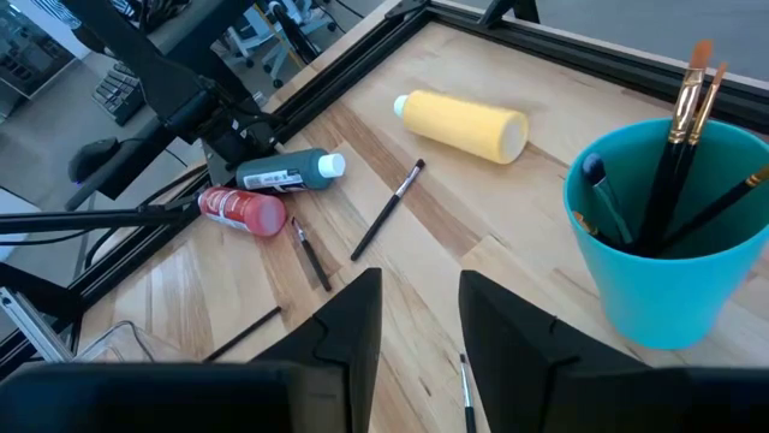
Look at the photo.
Operator: How far do I need to slide sideways to line up with the thin brush @ [743, 187]? I need it in centimetres.
Robot: Right by 13.2 cm
Operator: Tell the distance of the fingers tips to the teal cup @ [666, 292]. I need it in centimetres.
Robot: About 12.9 cm
Operator: How much up-down offset separates the thin brush @ [743, 187] from the TCP's approach line in the tool frame? I need it in centimetres.
Robot: Up by 1.3 cm
